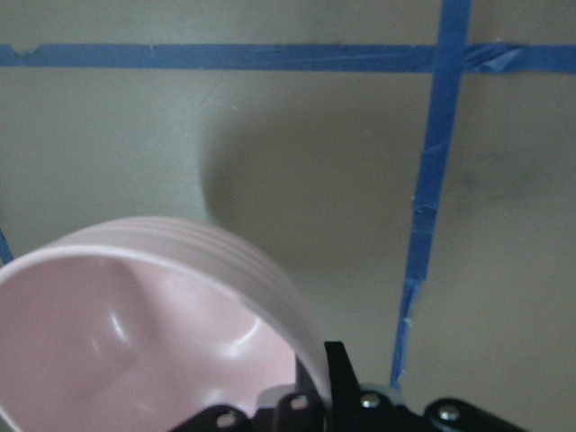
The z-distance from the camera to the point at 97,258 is 15.9 cm.
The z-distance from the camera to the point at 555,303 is 18.9 cm.
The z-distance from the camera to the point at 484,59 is 14.8 cm.
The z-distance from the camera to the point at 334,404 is 11.7 cm.
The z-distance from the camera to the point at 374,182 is 18.0 cm.
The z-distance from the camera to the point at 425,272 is 19.6 cm.
